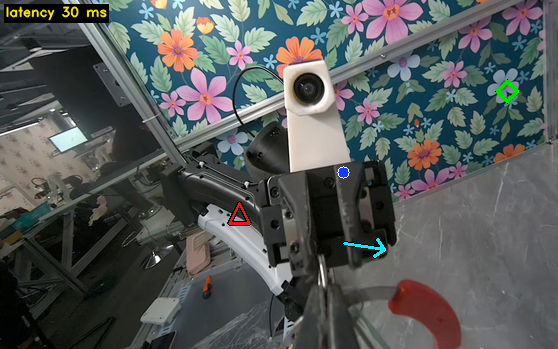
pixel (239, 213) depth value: 36.7 cm
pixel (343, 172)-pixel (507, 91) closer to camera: pixel (343, 172)
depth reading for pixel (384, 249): 18.1 cm
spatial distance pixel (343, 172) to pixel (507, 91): 75.6 cm
